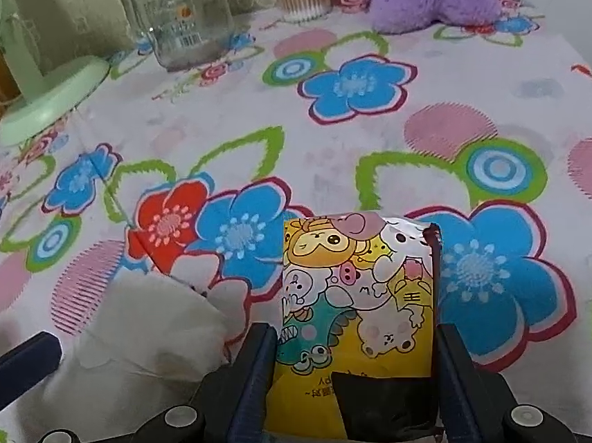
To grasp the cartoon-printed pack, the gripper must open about 4.2 centimetres.
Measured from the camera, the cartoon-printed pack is 11.8 centimetres away.
